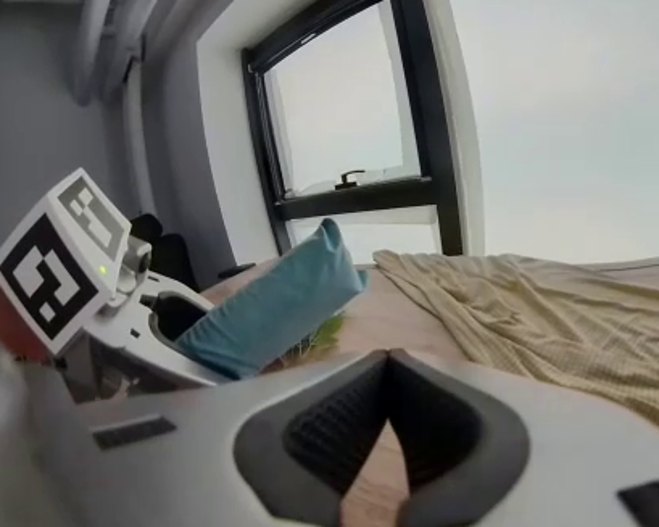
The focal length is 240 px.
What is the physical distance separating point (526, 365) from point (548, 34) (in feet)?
3.053

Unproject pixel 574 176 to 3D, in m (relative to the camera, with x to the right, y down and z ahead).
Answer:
(0.745, -0.251, 0.480)

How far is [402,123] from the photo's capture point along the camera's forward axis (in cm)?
79.2

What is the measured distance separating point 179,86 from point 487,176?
1554 mm

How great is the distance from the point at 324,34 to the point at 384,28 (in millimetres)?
299

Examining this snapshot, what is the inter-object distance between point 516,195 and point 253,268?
0.975 meters

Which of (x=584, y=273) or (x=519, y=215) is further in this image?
(x=519, y=215)

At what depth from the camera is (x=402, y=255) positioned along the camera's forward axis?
1.967ft

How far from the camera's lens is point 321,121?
3.318 feet

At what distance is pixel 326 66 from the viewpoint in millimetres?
872

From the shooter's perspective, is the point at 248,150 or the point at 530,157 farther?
the point at 248,150

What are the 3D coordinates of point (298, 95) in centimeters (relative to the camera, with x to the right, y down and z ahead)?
(-18.1, -79.7, 102.8)

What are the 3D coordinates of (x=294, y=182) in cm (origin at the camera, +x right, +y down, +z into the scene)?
(-19.8, -42.2, 126.3)

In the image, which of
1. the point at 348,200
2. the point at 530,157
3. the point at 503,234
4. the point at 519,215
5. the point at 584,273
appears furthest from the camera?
the point at 348,200

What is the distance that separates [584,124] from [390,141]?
0.691 m

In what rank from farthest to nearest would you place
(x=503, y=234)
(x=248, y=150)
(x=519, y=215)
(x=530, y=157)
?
(x=248, y=150)
(x=503, y=234)
(x=519, y=215)
(x=530, y=157)

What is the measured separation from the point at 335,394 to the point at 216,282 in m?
1.467

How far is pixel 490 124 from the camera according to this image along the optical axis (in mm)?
593

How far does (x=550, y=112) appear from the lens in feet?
1.491

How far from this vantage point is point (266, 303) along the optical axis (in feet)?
0.600

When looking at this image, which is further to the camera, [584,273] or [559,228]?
[559,228]

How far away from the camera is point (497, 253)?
745mm

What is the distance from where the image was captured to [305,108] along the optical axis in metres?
1.038
